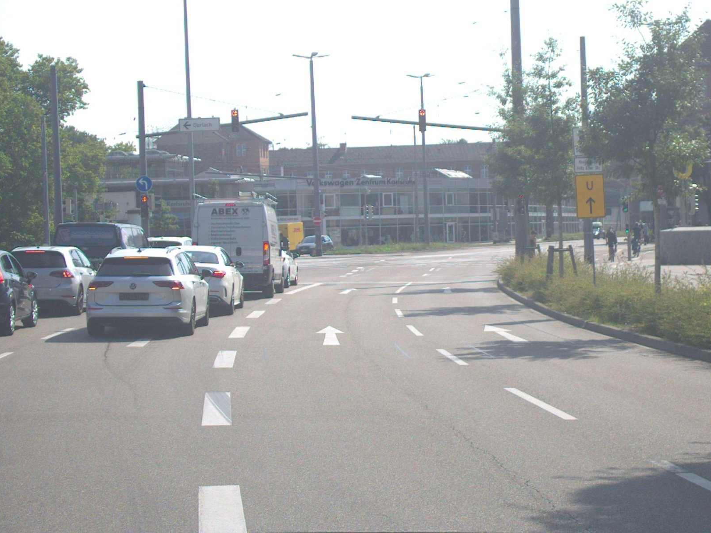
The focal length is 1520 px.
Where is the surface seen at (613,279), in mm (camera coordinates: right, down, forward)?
(5385, 266, 31669)

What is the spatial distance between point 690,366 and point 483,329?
25.9 ft

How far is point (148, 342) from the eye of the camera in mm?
23338

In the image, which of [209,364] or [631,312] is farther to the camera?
[631,312]

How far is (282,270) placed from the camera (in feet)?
128

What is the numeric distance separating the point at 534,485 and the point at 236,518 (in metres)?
2.16

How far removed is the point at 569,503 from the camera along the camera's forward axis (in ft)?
29.7

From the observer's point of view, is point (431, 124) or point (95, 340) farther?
point (431, 124)

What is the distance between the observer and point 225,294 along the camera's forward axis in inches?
1212

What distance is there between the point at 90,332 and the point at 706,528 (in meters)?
18.7

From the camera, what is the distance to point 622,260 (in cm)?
3395

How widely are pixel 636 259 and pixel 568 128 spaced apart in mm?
5631

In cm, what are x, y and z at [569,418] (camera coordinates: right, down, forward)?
(185, 130, 1311)

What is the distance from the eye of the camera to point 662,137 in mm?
23724

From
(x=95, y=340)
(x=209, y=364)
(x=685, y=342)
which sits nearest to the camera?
(x=209, y=364)

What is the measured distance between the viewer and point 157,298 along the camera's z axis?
2445 cm

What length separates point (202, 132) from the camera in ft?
182

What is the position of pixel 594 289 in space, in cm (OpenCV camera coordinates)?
(499, 47, 3169)

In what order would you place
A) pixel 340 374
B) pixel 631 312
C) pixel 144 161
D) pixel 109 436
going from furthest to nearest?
pixel 144 161 → pixel 631 312 → pixel 340 374 → pixel 109 436

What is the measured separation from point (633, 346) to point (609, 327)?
3.69 m

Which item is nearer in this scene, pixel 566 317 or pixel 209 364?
pixel 209 364

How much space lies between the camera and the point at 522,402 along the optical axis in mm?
14391

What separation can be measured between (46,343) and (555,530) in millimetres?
16082
